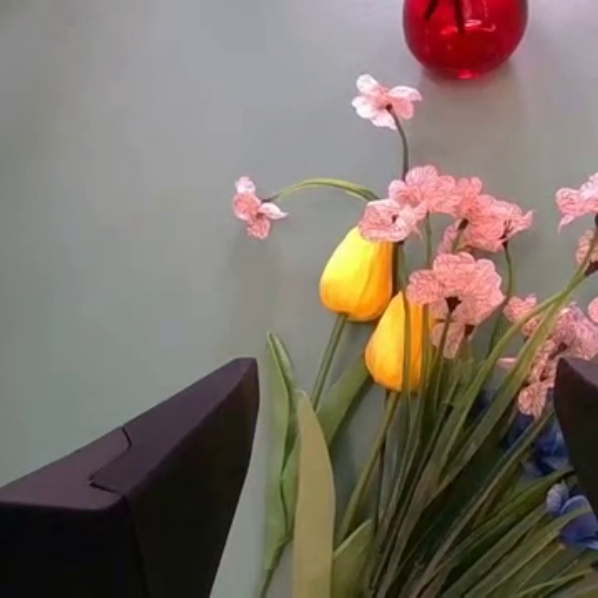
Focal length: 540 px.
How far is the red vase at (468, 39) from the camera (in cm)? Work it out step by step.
True size ≈ 6.4 cm
Endpoints: (406, 39), (520, 39)
Size in pixels = 520 - 406 = 114 px
Depth = focal length * true size / size in pixels = 540 * 6.4 / 114 = 30.3 cm
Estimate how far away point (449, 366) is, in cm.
22.0
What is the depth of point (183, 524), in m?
0.07
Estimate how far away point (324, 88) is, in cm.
33.8
